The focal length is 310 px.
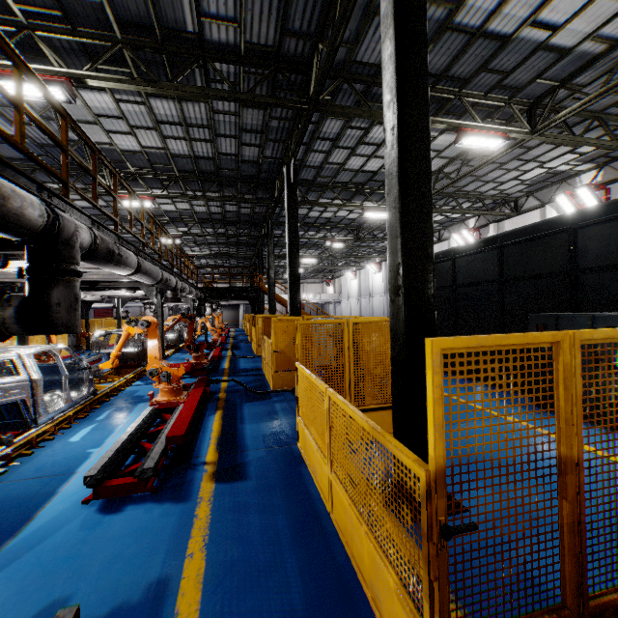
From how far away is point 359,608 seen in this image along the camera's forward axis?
8.22ft

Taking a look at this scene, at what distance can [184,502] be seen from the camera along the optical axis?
3.98 m

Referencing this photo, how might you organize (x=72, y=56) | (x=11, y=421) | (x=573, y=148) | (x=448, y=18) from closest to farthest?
(x=11, y=421) < (x=448, y=18) < (x=72, y=56) < (x=573, y=148)

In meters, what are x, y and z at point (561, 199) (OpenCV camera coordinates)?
(12.93, -5.61, 15.82)

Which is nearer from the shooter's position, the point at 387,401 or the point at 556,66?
the point at 387,401

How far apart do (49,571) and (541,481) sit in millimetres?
5816

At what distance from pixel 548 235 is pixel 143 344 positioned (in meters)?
13.6

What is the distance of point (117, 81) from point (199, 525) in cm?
949

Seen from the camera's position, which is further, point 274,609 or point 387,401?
point 387,401

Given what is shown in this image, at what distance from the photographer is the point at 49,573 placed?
2941mm

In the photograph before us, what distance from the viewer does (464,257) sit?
10.5 metres

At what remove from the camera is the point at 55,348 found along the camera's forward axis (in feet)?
21.5

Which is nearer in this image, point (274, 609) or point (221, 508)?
point (274, 609)

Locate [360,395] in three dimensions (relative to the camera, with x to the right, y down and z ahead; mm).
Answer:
(1024, 1713, 6125)

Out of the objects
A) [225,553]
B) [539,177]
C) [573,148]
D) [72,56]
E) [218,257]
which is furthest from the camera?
[218,257]

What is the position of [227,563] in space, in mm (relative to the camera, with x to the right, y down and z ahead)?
(-792, 2469, 2998)

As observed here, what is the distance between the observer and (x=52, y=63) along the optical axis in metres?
8.20

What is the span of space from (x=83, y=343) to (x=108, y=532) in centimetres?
2355

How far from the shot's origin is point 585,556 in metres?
1.95

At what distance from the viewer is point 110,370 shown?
1253 centimetres

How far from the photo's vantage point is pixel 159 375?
7.22 metres

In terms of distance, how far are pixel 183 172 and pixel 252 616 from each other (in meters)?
16.0

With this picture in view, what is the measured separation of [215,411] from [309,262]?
117 ft
